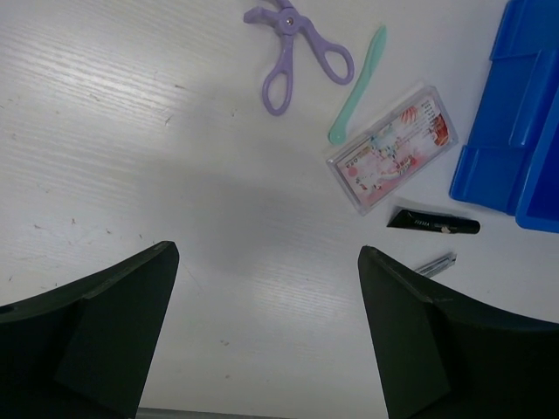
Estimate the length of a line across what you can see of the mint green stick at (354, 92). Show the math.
Real size ≈ 10.6 cm
Opposite edges: (333, 144), (383, 26)
Size in pixels = sqrt((383 - 333)^2 + (144 - 26)^2) = 128 px
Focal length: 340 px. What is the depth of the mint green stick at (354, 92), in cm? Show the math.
Distance from the camera = focal length * real size / size in pixels = 340 * 10.6 / 128 = 28.2 cm
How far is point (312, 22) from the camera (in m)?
0.27
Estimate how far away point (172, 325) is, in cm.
31.5
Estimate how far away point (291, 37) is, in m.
0.27
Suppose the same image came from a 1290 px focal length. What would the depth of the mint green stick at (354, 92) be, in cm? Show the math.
Distance from the camera = focal length * real size / size in pixels = 1290 * 10.6 / 128 = 106.8 cm
